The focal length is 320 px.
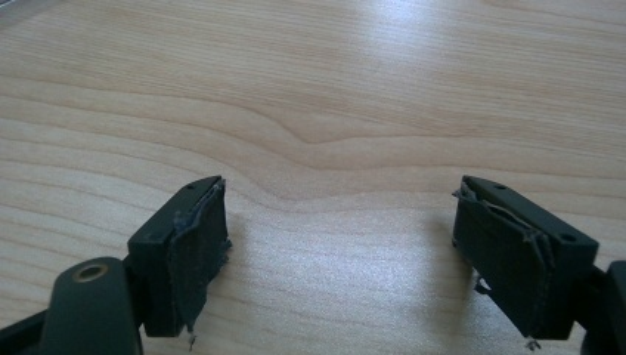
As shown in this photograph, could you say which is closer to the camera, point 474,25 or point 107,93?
point 107,93

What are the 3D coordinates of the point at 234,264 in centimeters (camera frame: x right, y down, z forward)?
(-2.6, 2.8, 10.4)

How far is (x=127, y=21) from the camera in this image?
0.531 ft

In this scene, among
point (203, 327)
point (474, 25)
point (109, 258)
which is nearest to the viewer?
point (109, 258)

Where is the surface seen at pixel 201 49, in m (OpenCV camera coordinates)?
(-0.053, -0.060, 0.151)

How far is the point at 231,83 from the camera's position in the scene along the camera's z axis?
0.14 m

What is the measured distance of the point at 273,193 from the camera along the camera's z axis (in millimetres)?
116

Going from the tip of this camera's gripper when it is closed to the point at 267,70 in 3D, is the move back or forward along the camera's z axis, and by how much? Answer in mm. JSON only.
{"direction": "forward", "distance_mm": 33}

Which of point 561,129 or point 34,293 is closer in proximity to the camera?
point 34,293

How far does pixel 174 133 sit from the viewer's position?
12.9cm

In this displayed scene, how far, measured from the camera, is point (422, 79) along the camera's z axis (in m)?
0.14

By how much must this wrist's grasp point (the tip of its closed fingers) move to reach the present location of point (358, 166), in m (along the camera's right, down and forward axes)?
(0.008, -0.011, 0.009)

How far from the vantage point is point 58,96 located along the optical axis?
5.44 inches

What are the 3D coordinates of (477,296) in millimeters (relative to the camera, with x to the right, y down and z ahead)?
(52, 37, 100)

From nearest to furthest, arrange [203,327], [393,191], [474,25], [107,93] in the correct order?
[203,327] → [393,191] → [107,93] → [474,25]

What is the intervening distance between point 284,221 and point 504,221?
6.7 centimetres

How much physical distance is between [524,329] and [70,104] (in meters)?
0.17

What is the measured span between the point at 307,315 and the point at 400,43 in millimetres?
127

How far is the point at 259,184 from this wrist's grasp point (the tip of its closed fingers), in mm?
29

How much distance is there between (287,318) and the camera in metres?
0.10

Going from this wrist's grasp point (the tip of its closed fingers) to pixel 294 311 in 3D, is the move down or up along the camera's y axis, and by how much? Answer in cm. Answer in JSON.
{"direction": "down", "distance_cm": 3.4}

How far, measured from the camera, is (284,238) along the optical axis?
0.355 feet

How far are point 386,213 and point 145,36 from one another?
0.14m

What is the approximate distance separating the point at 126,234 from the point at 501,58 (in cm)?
17.3

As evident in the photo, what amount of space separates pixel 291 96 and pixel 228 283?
79 millimetres

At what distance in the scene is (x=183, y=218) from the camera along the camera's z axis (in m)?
0.07
